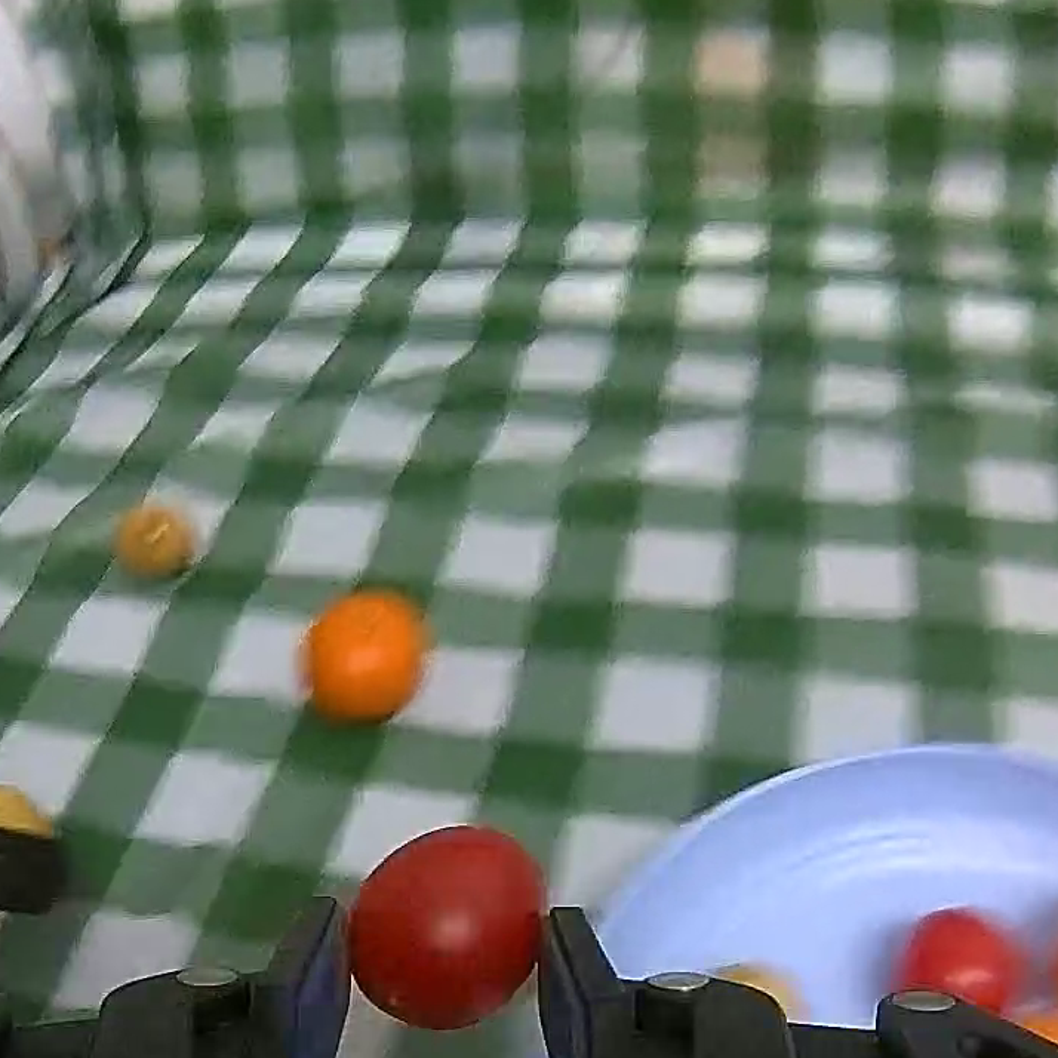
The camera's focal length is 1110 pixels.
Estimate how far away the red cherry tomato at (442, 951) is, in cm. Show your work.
True size ≈ 2.7 cm
Opposite edges: (436, 1030), (453, 827)
Size in pixels = √((453 − 436)² + (1030 − 827)²) = 204 px
Depth = focal length × true size ÷ size in pixels = 1110 × 2.7 ÷ 204 = 14.7 cm
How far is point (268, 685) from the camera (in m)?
0.345
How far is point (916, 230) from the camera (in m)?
0.482
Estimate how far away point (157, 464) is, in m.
0.428
